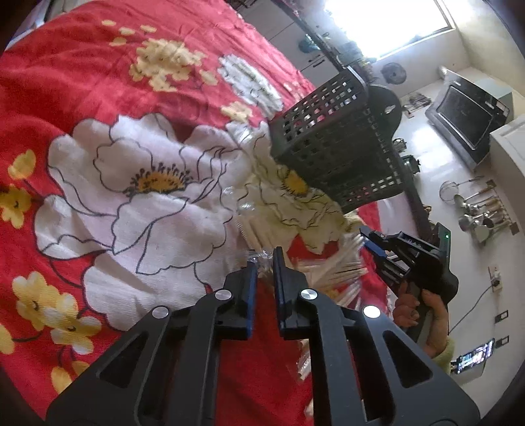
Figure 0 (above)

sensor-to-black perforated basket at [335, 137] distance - 17.9 centimeters
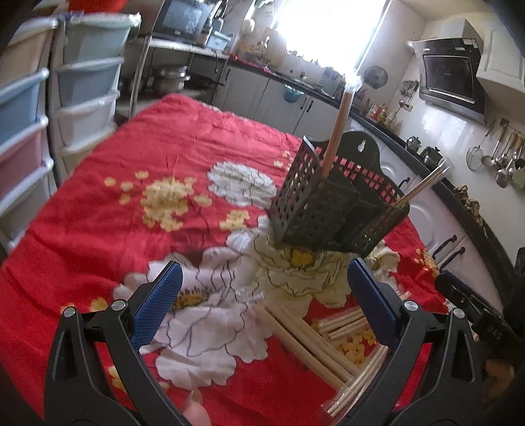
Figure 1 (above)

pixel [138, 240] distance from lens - 18.0 centimeters
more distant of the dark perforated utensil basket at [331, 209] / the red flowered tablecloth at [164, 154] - the red flowered tablecloth
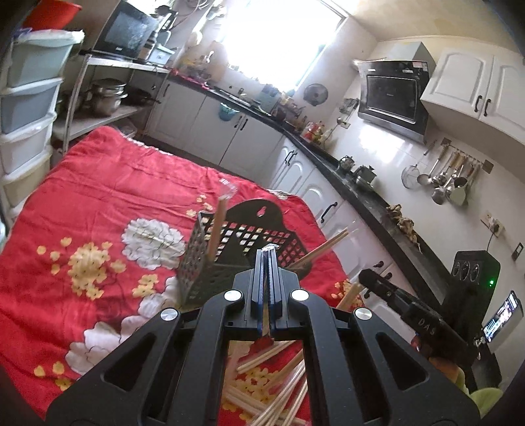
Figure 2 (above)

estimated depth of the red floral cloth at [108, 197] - 30.4 centimeters
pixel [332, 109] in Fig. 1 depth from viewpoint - 164.5 centimeters
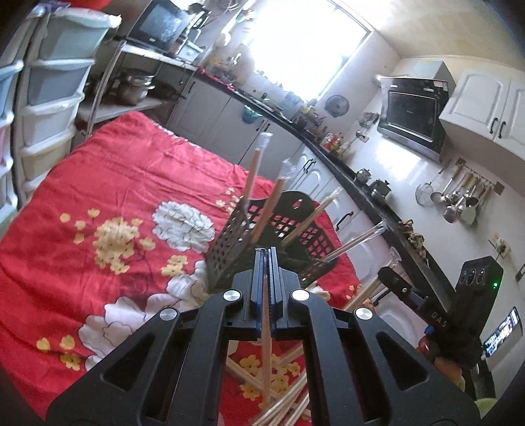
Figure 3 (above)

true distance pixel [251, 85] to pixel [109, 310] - 245.2 centimeters
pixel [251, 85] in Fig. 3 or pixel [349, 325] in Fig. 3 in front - pixel [349, 325] in Fig. 3
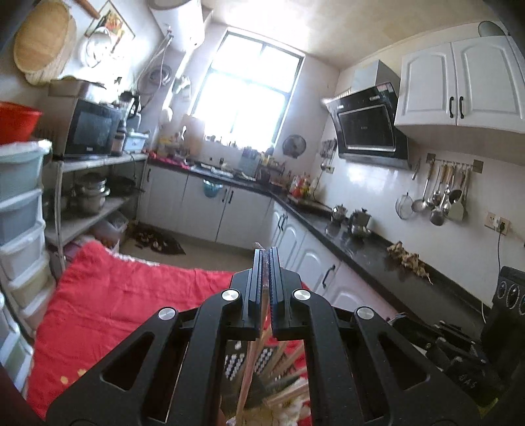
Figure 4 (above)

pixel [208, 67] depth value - 198.7 centimeters
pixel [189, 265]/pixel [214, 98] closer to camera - pixel [189, 265]
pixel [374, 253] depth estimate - 91.0 centimeters
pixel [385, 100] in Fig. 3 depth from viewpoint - 148.6 centimeters
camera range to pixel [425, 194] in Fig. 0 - 107.2 centimeters
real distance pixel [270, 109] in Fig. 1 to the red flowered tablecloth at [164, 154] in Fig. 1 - 168.7 centimeters
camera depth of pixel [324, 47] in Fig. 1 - 173.4 centimeters
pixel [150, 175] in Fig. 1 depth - 24.8 centimeters
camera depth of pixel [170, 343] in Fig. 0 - 5.7 centimeters
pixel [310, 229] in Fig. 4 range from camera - 113.2 centimeters
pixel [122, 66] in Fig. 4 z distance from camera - 101.3 centimeters
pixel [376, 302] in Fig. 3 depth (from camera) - 56.6 centimeters
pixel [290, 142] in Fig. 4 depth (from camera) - 239.6 centimeters
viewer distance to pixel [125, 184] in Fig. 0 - 8.8 centimeters
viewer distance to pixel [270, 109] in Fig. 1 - 173.8 centimeters
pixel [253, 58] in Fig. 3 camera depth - 184.0 centimeters
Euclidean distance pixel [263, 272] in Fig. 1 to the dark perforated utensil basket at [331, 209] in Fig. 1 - 10.3 centimeters
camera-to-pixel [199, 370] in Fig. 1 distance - 11.0 centimeters
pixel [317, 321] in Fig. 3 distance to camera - 6.2 centimeters
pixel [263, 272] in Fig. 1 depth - 21.2 centimeters
